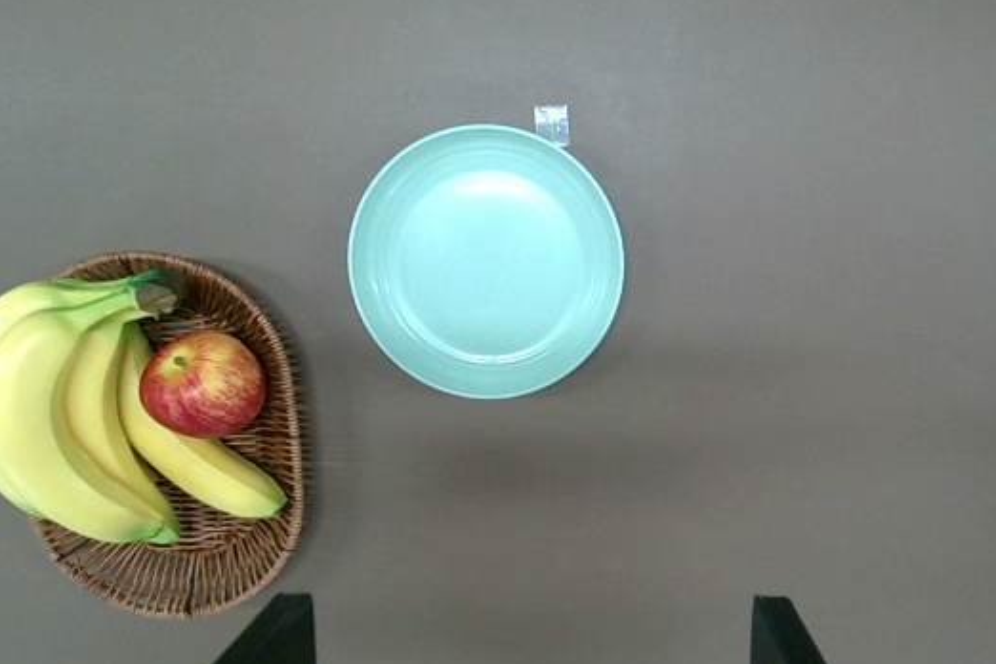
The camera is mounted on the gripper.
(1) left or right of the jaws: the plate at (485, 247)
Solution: left
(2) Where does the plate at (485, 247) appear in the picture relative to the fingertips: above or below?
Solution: above
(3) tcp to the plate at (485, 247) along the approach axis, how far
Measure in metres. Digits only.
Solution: 0.397
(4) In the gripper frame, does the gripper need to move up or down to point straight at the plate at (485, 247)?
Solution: up
